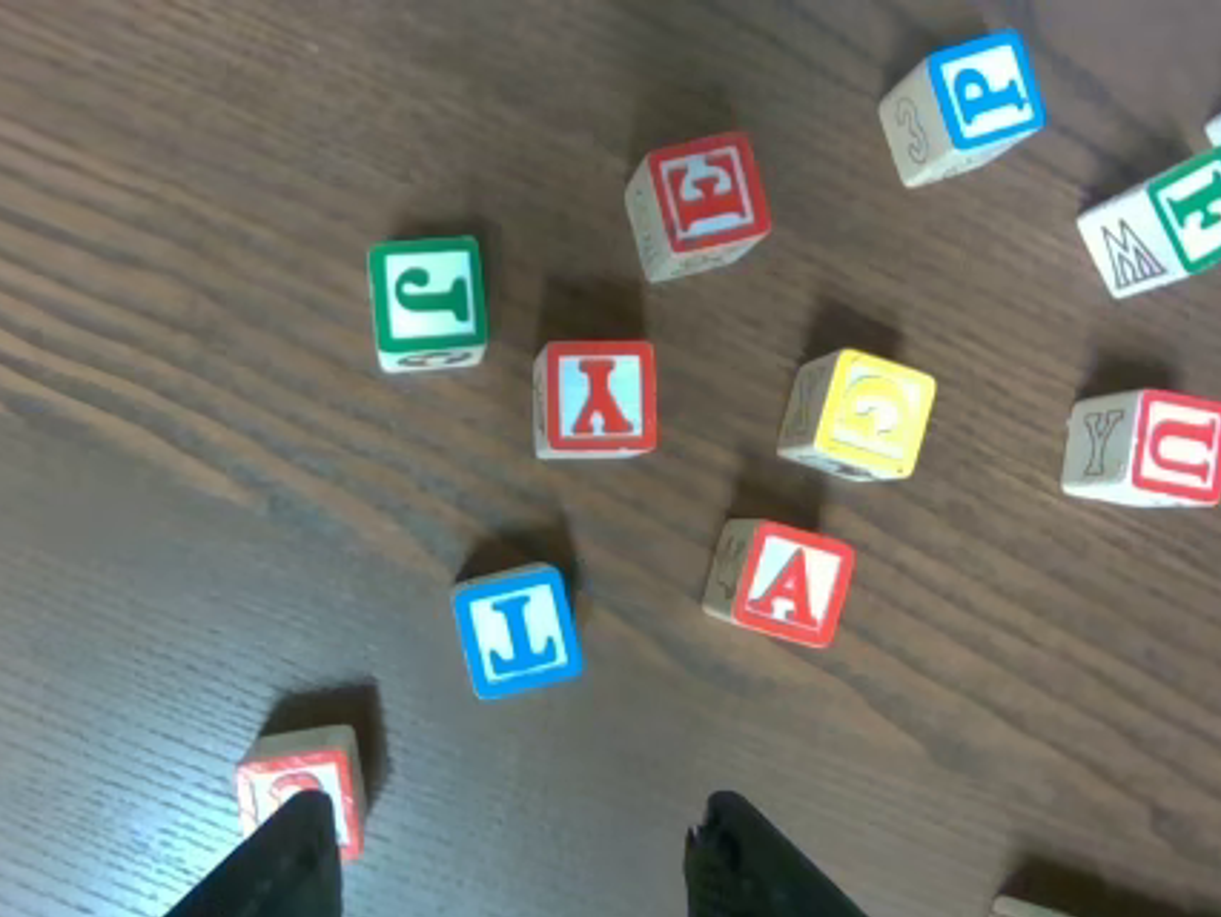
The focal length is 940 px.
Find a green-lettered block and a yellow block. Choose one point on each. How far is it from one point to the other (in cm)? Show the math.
Green-lettered block: pixel (422, 270), depth ≈ 25.0 cm
Yellow block: pixel (881, 396), depth ≈ 26.1 cm
Offset across the image ≈ 13.2 cm
Depth offset = 26.1 − 25.0 = 1.1 cm
Distance = √(offset across the image² + depth offset²) = √(13.2² + 1.1²) = 13.2 cm
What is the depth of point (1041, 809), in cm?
29.8
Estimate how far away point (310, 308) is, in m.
0.278
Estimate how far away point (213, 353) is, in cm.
27.5
